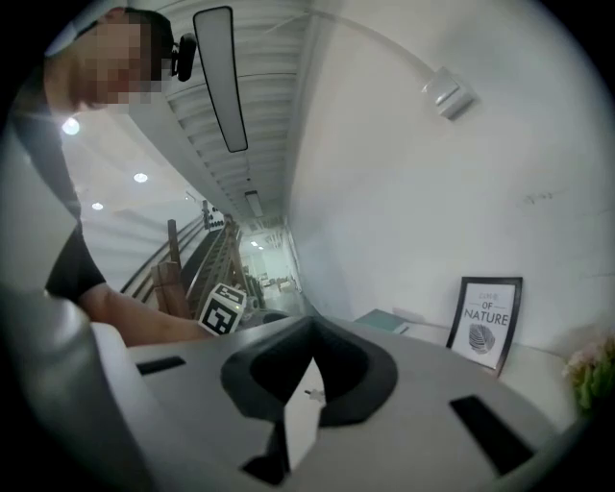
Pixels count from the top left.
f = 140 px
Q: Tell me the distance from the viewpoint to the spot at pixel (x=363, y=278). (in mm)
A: 786 millimeters
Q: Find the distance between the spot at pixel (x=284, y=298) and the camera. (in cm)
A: 441.1 centimeters
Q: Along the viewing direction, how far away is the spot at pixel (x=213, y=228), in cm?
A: 487.2 centimeters
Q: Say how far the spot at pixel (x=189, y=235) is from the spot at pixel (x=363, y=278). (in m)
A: 4.604 meters
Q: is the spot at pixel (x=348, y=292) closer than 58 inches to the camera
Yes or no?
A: Yes
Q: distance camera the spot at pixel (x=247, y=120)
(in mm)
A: 1211 millimeters
